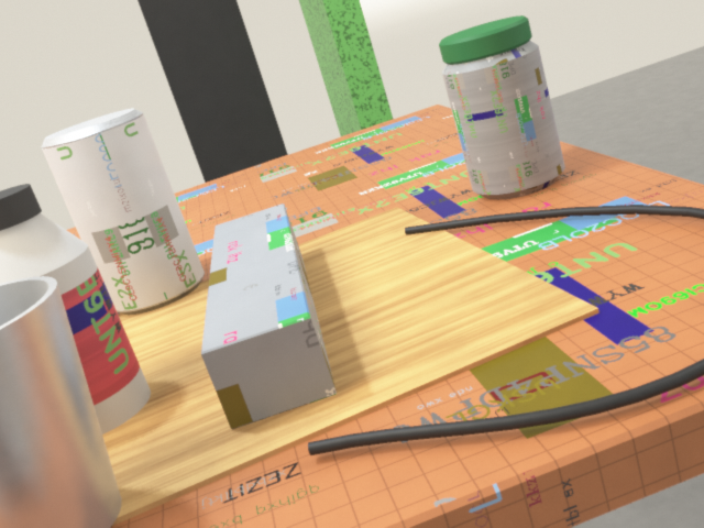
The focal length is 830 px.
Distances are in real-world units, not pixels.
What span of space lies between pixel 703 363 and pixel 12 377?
9.16 inches

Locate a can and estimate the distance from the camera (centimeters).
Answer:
(125, 210), 51.6 centimeters

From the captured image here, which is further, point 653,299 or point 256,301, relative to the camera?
point 256,301

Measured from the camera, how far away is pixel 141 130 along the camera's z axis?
521 millimetres

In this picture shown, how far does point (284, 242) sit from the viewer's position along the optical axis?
17.94 inches

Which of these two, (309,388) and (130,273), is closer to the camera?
(309,388)

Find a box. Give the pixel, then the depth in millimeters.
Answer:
(262,321), 353 millimeters

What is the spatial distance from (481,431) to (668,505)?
1.410 meters

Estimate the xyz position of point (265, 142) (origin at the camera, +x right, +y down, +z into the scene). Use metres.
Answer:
(-0.223, -0.314, 2.148)

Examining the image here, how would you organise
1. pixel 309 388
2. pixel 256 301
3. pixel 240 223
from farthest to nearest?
pixel 240 223
pixel 256 301
pixel 309 388

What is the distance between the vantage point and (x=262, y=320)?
355 mm

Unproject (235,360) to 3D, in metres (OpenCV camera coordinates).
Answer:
(-0.048, 0.040, 0.344)

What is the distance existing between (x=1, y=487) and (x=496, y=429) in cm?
16.9

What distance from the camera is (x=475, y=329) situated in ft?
1.227

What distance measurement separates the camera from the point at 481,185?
1.790 feet

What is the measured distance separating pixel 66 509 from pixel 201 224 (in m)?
0.457

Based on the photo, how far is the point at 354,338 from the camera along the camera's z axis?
0.405 m

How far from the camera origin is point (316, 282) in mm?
497

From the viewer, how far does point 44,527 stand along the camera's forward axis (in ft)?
0.954

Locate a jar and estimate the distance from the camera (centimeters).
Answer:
(502,109), 51.5 centimeters
